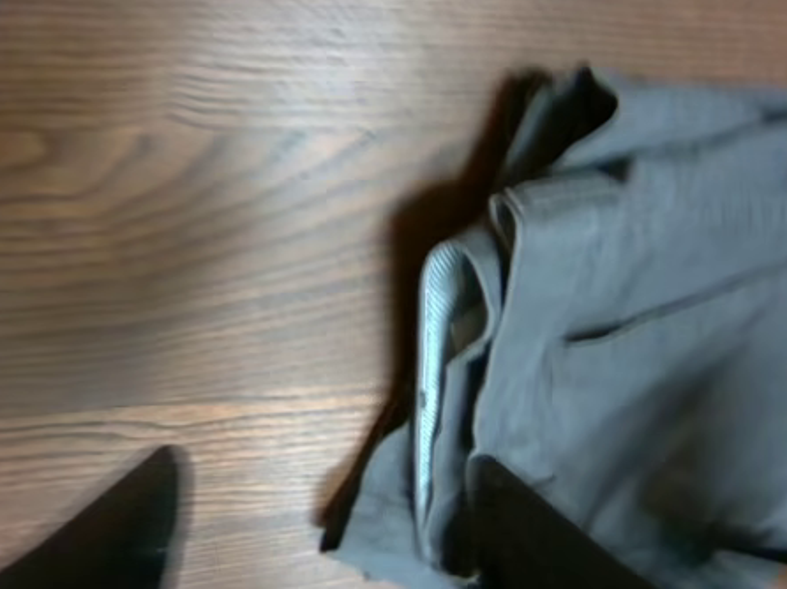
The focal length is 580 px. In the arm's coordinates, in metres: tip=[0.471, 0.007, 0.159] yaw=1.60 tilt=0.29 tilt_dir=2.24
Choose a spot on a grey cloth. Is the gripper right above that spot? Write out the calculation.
Grey cloth: pixel (657, 300)
Where the gripper would land: (238, 245)
Offset right in the image ≈ 0.209 m
Offset up in the image ≈ -0.035 m
Image right, in the arm's axes = (cos(yaw), sin(yaw)) = (cos(1.60), sin(1.60)) = (-0.029, 1.000)
Image up, in the arm's axes = (-sin(yaw), cos(yaw)) = (-1.000, -0.029)
Move = offset right * image right + offset up * image up = 0.209 * (-0.029, 1.000) + (-0.035) * (-1.000, -0.029) = (0.029, 0.210) m
New position = tip + move = (0.471, 0.007) + (0.029, 0.210) = (0.500, 0.217) m
Length of the move = sqrt(0.029^2 + 0.210^2) = 0.212 m
Lined up (within 0.02 m)? 0.212 >= 0.02, so no
